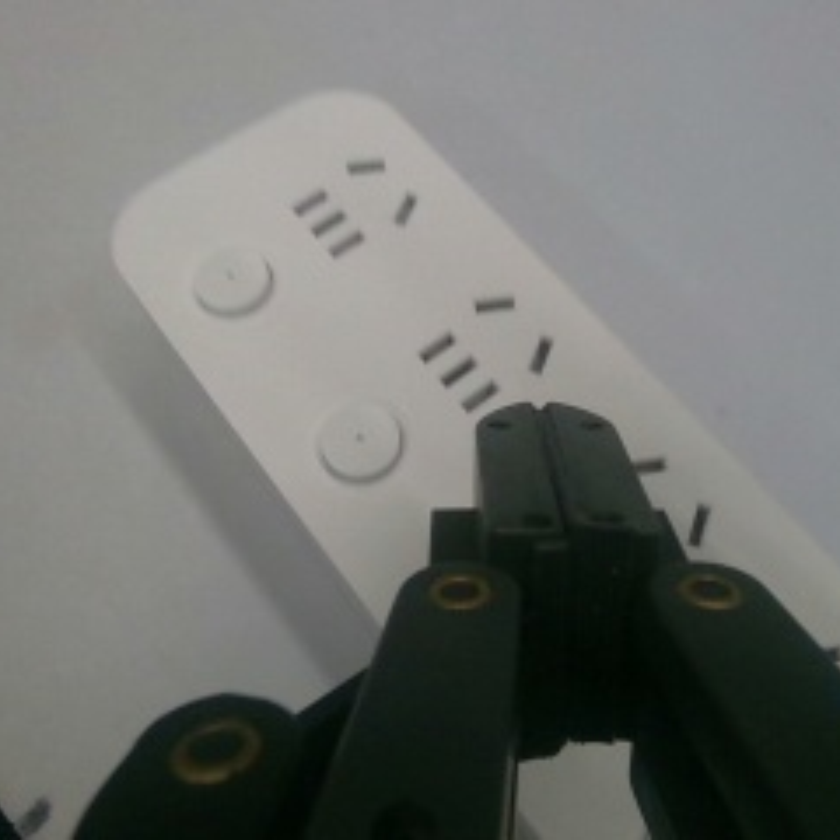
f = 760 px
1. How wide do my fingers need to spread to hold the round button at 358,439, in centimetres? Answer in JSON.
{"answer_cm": 1.5}
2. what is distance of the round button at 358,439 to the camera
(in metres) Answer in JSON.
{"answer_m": 0.135}
